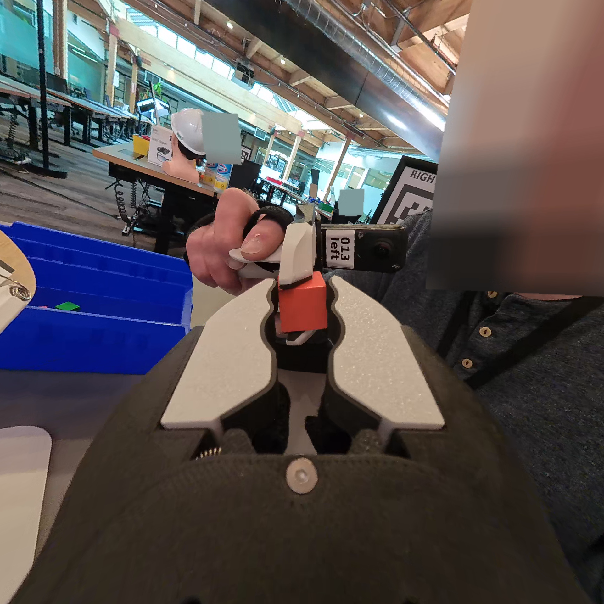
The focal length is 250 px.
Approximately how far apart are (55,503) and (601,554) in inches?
18.50

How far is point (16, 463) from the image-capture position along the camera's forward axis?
0.748 feet

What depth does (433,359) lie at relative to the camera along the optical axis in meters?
0.08

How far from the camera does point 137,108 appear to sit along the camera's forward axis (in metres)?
2.95

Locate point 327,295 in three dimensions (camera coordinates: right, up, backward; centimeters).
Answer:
(1.2, 0.3, -12.3)

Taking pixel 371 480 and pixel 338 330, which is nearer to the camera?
pixel 371 480

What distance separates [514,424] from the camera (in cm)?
27.1

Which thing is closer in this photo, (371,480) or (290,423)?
(371,480)

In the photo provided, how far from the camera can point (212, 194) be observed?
159.2 cm

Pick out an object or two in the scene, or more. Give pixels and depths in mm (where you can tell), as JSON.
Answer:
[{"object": "blue box", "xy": [98, 327], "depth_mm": 289}, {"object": "red cube", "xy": [302, 305], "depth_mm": 130}, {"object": "green cube", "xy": [67, 306]}]

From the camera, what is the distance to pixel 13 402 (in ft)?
0.89

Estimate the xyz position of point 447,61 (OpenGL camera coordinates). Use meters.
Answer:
(1.910, 3.168, -3.334)

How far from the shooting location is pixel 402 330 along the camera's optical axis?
3.56 inches

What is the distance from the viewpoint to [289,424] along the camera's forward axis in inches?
14.84

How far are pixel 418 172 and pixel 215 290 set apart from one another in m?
0.67

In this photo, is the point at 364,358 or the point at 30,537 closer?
the point at 364,358

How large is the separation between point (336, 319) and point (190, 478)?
66mm

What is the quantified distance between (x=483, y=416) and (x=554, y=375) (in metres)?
0.29
